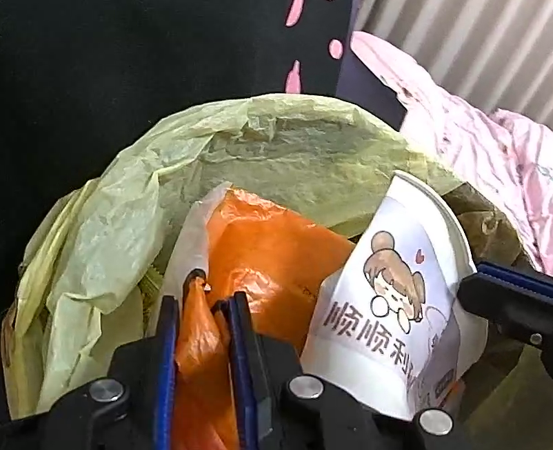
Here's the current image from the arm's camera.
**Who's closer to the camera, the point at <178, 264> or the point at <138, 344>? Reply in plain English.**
The point at <138, 344>, by the look of it.

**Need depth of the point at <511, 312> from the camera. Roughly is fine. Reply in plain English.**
I'd estimate 6 inches.

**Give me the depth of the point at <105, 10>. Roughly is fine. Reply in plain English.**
The point at <105, 10> sits about 5 inches away.

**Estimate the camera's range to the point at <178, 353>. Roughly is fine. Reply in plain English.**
Close to 4 inches.

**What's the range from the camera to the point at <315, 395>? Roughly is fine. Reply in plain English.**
About 3 inches from the camera.

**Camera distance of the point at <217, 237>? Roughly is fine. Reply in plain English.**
5 inches.

